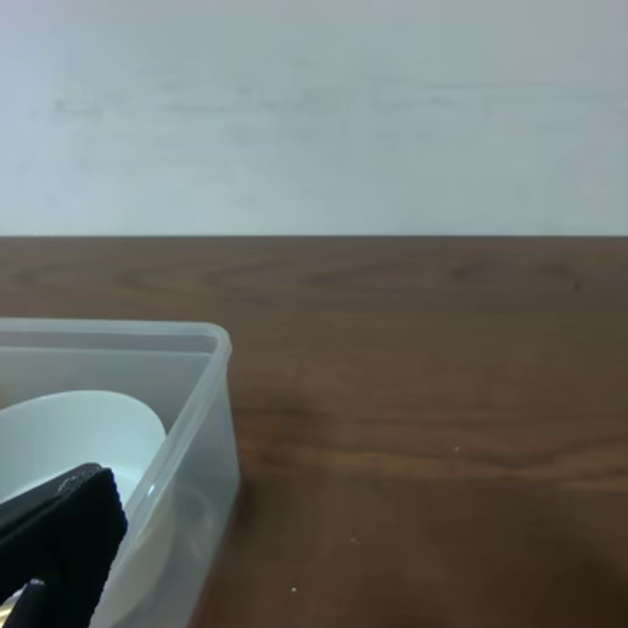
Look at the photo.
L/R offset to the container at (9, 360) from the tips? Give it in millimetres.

Roughly 196 millimetres left for the container at (9, 360).

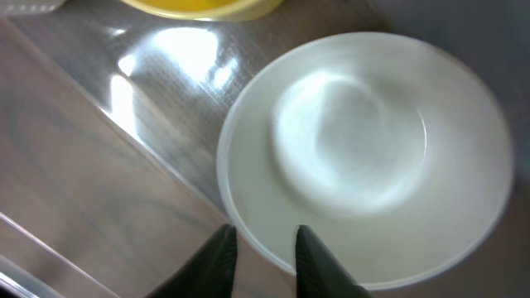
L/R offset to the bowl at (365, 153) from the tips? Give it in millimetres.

Roughly 59 millimetres right for the bowl at (365, 153).

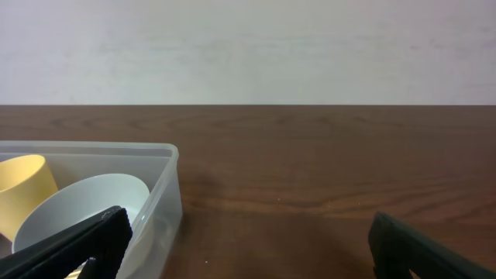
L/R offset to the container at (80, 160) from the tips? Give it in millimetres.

Roughly 198 millimetres left for the container at (80, 160).

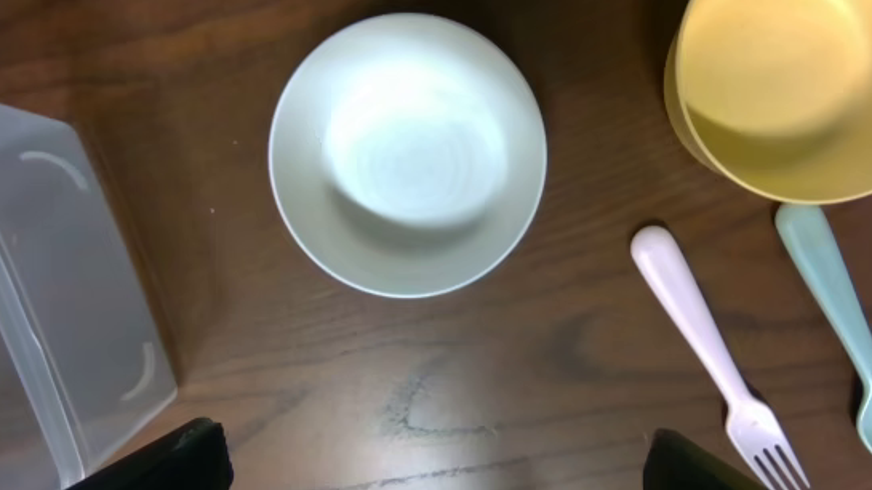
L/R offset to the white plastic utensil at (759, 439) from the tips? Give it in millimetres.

Roughly 176 millimetres right for the white plastic utensil at (759, 439).

